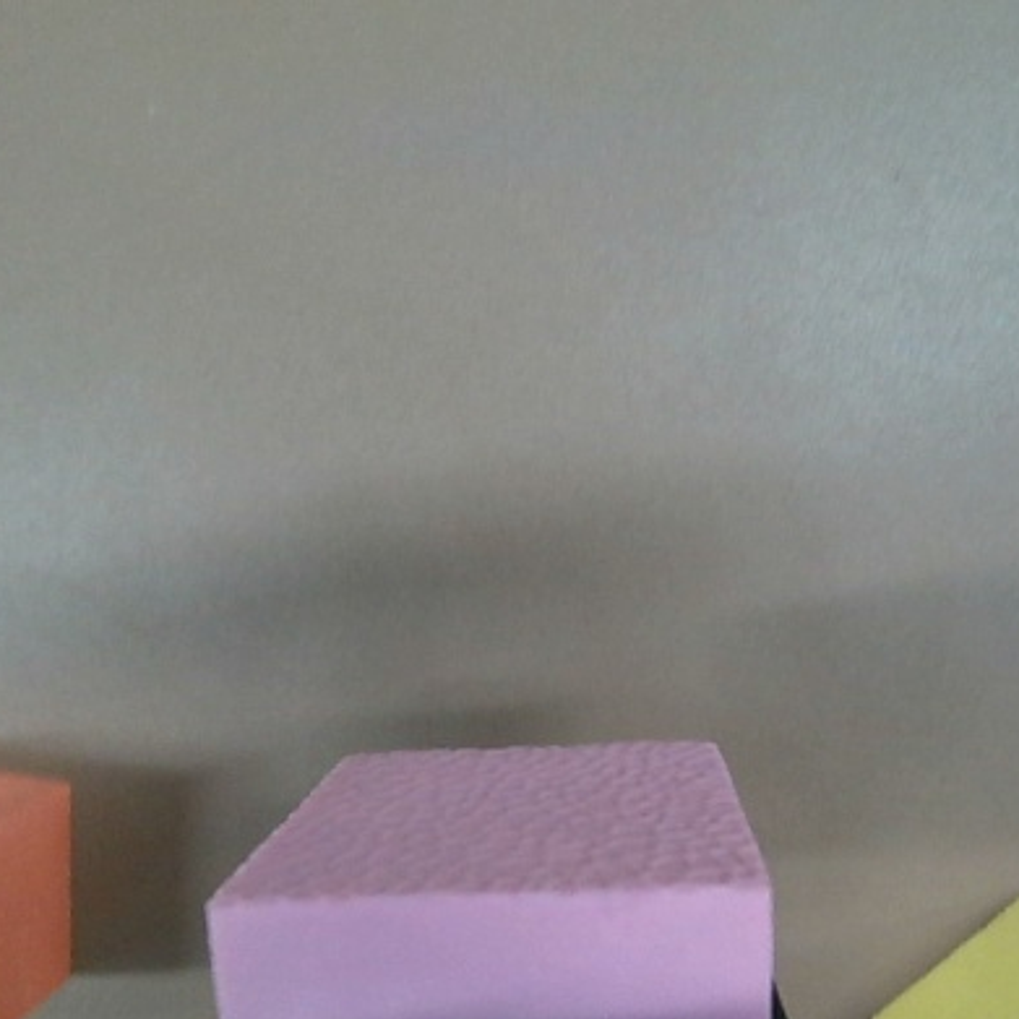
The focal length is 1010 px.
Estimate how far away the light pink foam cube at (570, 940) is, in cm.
10.9
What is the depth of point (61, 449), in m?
0.253
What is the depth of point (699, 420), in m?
0.238
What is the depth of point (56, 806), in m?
0.266
